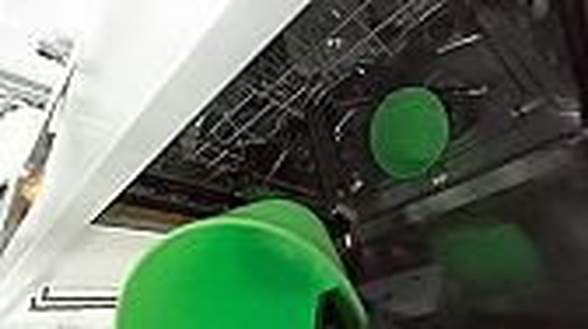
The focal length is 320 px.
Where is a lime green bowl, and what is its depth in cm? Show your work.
Pixel: (407, 131)
Endpoints: (372, 133), (446, 133)
Size in pixels = 446 - 372 = 74 px
True size ≈ 16.2 cm
Distance = focal length × true size / size in pixels = 320 × 16.2 / 74 = 70.1 cm
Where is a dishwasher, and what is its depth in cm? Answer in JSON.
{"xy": [509, 82], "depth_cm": 62.6}
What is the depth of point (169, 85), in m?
0.19
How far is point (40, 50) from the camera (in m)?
0.84
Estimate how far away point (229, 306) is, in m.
0.14
